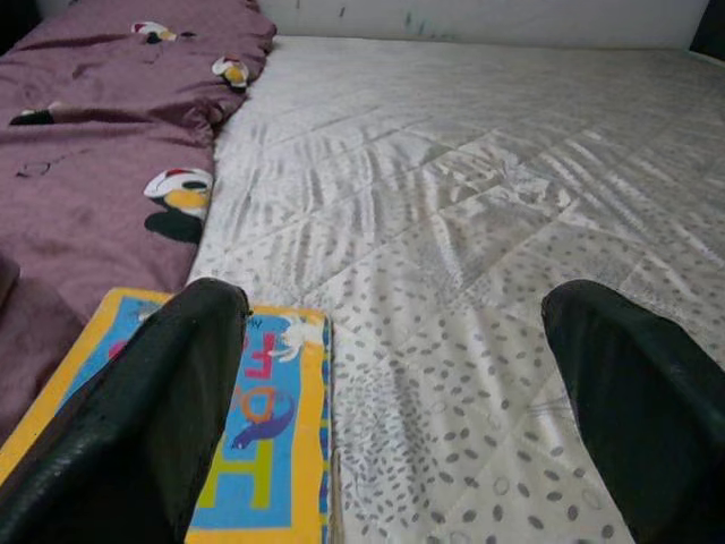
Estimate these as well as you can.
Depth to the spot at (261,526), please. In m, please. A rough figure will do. 0.23 m
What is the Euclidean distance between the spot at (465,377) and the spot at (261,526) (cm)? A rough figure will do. 17 cm
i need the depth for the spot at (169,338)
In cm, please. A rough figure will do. 7 cm
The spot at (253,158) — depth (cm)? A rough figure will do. 62 cm
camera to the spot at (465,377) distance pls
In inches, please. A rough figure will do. 13 in
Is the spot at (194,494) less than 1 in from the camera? Nope
